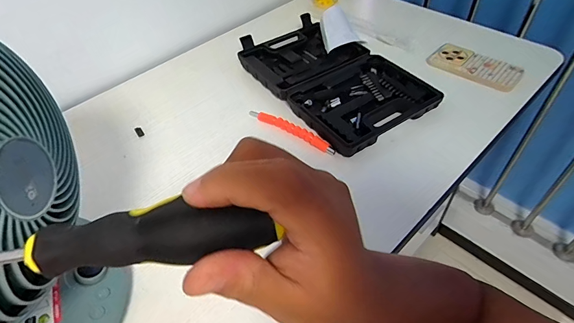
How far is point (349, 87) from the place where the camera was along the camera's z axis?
64.8 cm

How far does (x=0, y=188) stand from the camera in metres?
0.23

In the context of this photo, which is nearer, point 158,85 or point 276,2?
point 158,85

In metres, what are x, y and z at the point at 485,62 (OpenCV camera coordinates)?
(0.379, -0.189, 0.690)

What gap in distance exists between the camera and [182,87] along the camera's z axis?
69.3cm

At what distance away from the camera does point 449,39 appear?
35.39 inches

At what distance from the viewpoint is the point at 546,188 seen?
1.13 meters

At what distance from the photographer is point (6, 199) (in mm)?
233

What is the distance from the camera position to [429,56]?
717 millimetres

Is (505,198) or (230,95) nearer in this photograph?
(230,95)

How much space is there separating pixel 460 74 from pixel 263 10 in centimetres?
96.6

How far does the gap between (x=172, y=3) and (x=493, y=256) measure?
1.61 meters

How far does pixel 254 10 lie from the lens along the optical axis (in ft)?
4.82

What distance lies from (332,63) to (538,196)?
2.912ft

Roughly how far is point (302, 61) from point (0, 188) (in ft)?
1.89

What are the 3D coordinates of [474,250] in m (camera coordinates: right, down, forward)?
(0.671, 0.316, 1.292)

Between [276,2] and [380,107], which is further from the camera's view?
[276,2]

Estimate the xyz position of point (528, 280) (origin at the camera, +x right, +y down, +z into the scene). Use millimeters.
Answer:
(804, 395, 1200)

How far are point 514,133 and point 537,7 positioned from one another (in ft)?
1.11

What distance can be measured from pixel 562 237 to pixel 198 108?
1.19m

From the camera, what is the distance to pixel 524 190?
1.17 m

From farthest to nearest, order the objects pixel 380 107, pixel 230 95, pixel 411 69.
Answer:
pixel 411 69, pixel 230 95, pixel 380 107

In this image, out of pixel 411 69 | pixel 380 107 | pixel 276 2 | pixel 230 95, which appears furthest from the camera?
pixel 276 2
